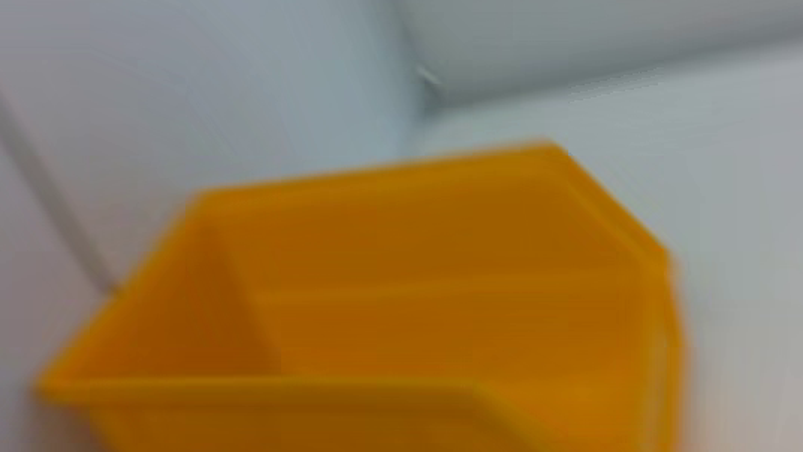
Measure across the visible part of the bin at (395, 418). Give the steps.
Actual size ≈ 25.1 cm
Opposite edges: (53, 365), (679, 365)
Size in the image = 679 - 53 = 626 px
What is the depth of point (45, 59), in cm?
38.4
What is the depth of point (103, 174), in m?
0.408
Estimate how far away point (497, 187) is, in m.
0.382
